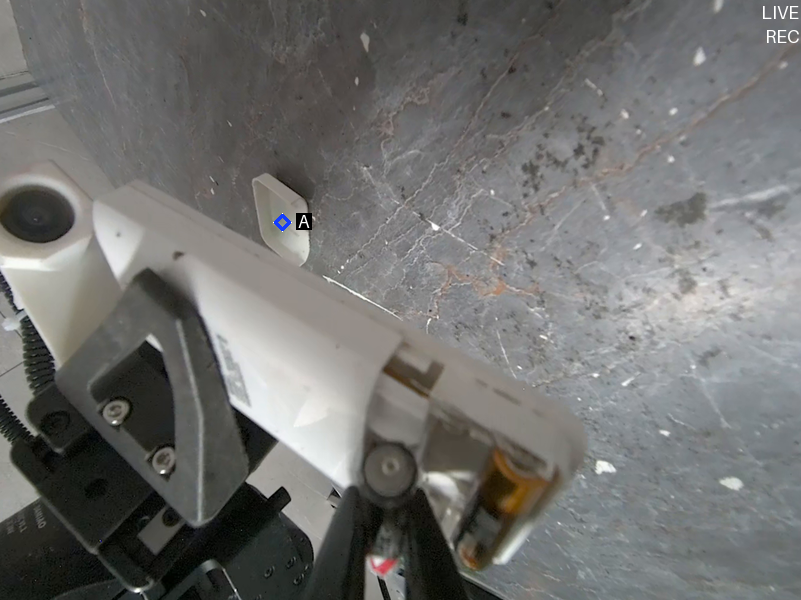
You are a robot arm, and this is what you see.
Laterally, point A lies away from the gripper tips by 68 millimetres to the left.
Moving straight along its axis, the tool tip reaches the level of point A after 196 millimetres.
